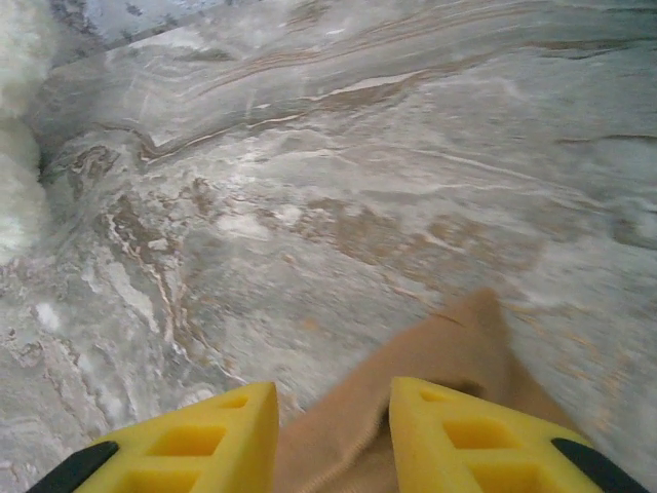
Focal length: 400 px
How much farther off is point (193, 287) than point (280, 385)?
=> 1.6 inches
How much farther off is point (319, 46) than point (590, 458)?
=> 8.3 inches
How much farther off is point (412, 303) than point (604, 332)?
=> 1.2 inches
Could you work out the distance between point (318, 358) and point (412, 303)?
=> 2.0 inches
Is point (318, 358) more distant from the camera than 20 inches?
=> No
